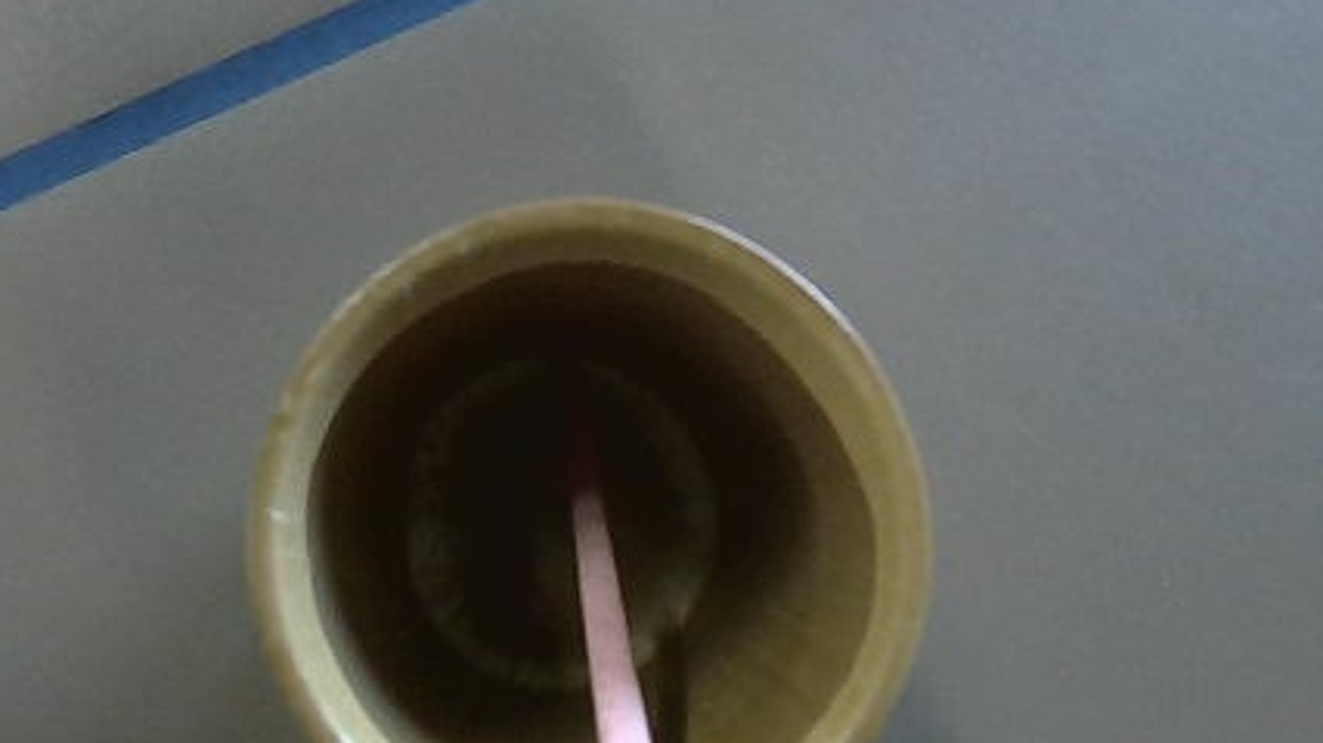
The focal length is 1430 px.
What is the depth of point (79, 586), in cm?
29.6
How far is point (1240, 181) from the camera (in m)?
0.31
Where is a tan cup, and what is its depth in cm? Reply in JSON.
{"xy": [410, 527], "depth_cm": 28.6}
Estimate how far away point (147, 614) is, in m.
0.30
